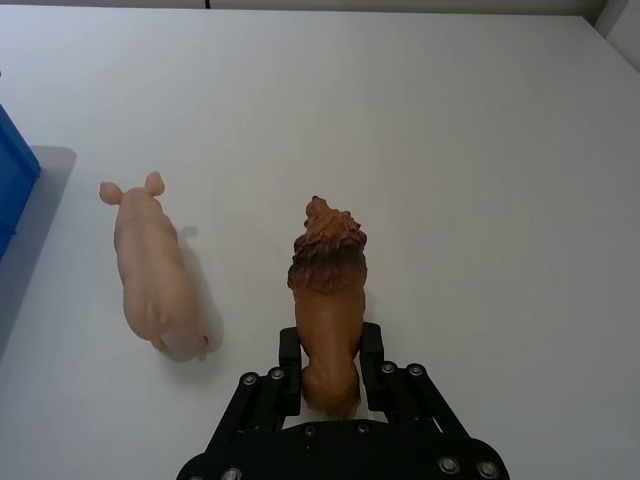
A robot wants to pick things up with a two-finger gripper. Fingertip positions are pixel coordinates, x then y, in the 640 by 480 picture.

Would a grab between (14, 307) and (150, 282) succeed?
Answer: No

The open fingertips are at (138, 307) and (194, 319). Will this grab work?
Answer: No

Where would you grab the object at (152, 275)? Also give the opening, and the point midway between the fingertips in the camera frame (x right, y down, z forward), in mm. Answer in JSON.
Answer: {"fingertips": [[107, 285], [208, 253]], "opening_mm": 50, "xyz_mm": [-80, 15, 199]}

